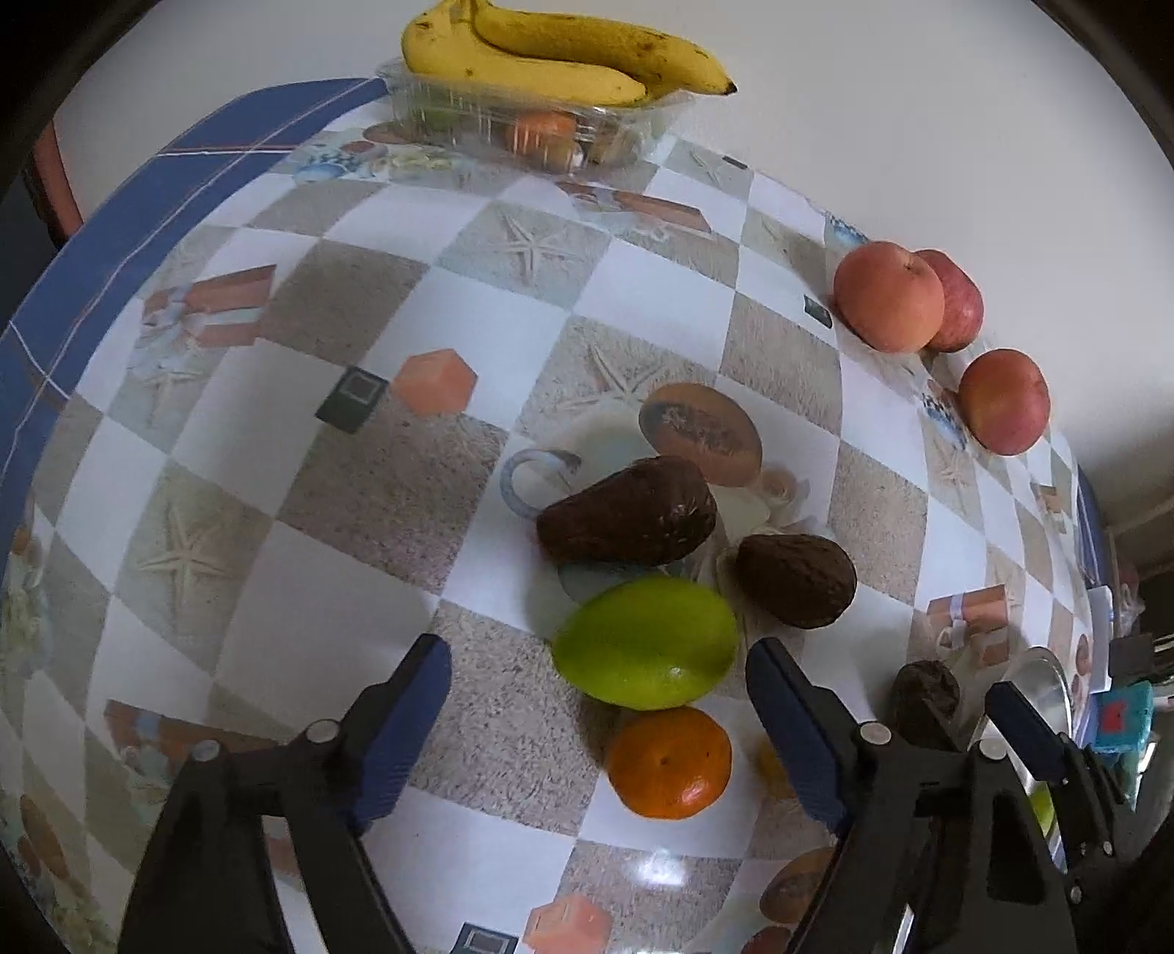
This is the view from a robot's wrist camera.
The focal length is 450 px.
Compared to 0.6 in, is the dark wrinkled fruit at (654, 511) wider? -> yes
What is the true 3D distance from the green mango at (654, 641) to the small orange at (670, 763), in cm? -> 3.5 cm
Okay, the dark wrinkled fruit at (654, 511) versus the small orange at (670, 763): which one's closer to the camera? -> the small orange
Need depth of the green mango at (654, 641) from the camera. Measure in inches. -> 4.5 in
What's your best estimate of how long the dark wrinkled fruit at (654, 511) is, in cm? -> 5.2 cm
